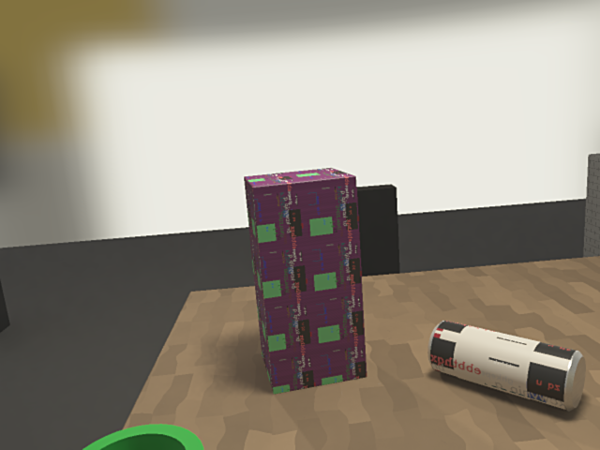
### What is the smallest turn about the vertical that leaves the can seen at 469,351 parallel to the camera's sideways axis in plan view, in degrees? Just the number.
42

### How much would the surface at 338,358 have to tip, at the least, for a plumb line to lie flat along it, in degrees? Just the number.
0

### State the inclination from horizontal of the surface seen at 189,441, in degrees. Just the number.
0

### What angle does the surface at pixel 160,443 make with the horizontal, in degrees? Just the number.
90

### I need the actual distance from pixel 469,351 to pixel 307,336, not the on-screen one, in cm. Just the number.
15.6

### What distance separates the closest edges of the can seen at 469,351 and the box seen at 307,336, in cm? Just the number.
6.3

